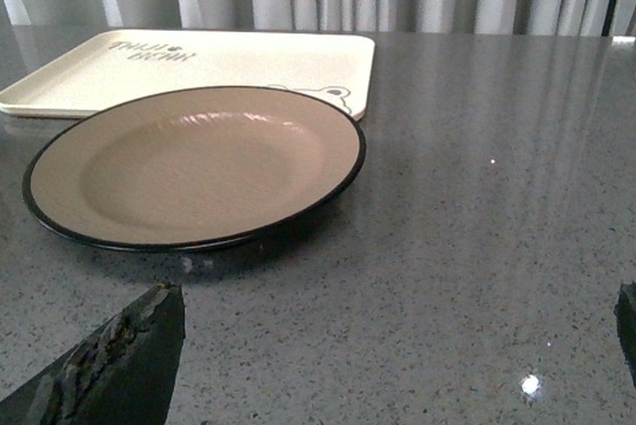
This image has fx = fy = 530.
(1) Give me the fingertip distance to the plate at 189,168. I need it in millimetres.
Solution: 323 millimetres in a straight line.
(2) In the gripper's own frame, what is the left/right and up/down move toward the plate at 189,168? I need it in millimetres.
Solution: The gripper should go 125 millimetres left and 123 millimetres down.
